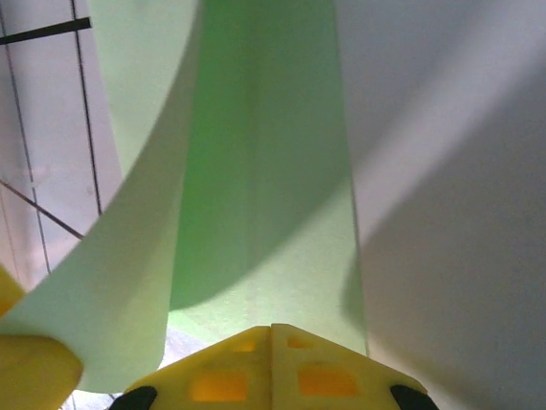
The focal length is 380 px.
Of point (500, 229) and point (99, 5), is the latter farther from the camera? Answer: yes
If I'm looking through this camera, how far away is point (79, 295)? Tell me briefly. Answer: Looks like 8.0 cm.
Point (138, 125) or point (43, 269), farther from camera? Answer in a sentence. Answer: The farther one is point (43, 269).
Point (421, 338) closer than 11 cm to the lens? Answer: yes
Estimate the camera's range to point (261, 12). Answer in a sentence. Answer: That's 8.4 cm.
